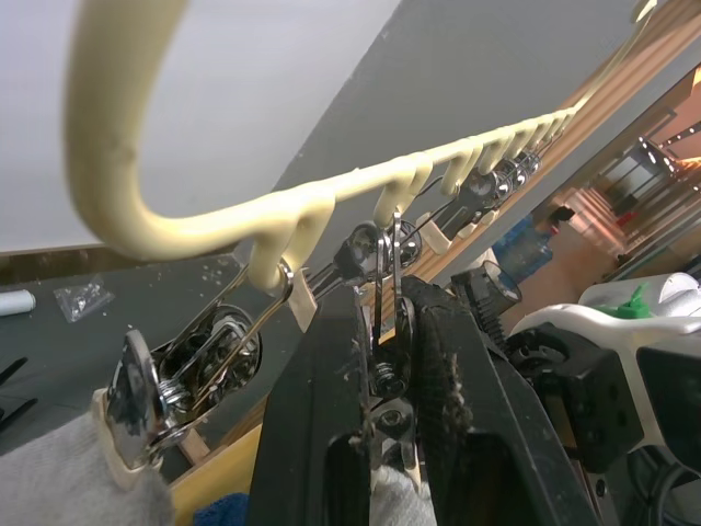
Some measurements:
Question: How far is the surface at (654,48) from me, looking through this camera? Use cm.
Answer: 39.7 cm from the camera.

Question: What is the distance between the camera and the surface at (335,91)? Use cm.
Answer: Close to 111.3 cm.

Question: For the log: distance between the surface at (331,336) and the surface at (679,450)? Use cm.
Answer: I get 14.6 cm.

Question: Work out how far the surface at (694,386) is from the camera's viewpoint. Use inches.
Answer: Its depth is about 5.4 in.

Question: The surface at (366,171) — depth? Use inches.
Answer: Somewhere near 3.7 in.

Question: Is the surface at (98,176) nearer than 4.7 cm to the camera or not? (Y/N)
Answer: N.

